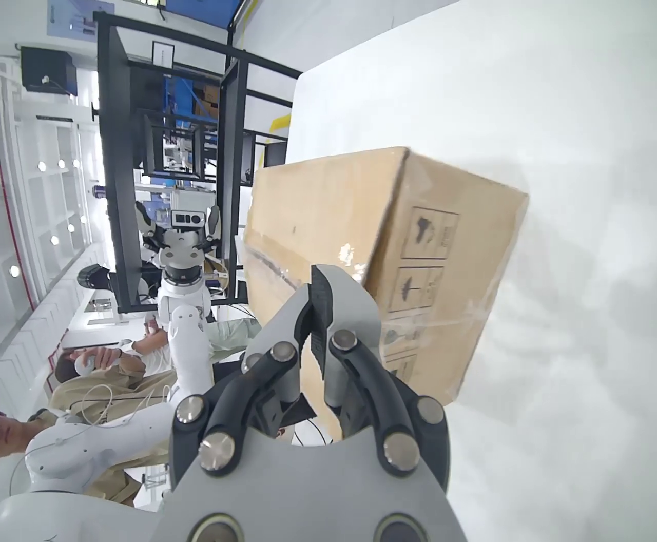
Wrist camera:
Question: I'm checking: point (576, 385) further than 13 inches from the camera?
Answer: no

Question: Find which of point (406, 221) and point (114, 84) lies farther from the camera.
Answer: point (114, 84)

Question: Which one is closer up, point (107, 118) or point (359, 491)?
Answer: point (359, 491)

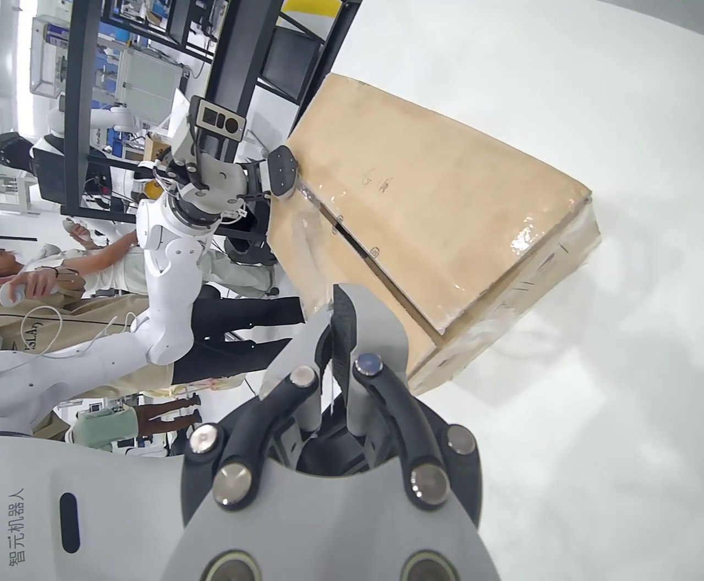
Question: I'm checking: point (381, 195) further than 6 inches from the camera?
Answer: yes

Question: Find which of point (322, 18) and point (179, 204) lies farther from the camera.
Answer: point (322, 18)

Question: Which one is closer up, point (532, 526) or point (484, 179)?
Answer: point (484, 179)

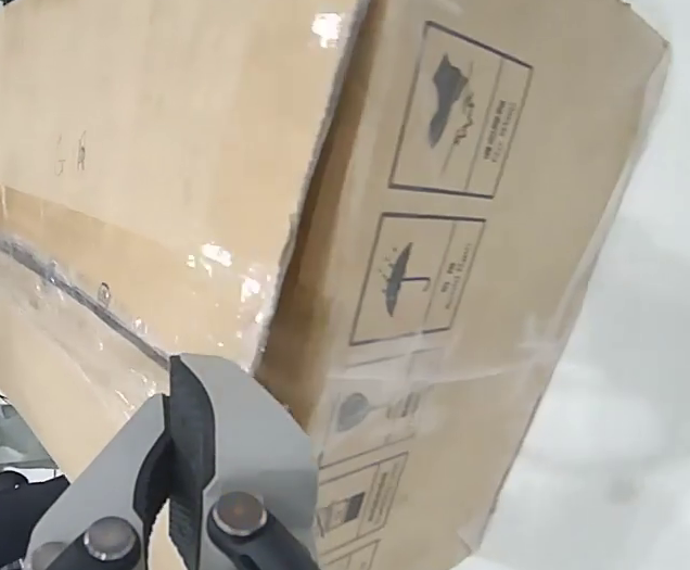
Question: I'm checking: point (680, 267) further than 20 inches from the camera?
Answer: no

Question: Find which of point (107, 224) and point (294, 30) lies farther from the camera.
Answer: point (107, 224)

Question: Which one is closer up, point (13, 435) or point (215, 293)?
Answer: point (215, 293)

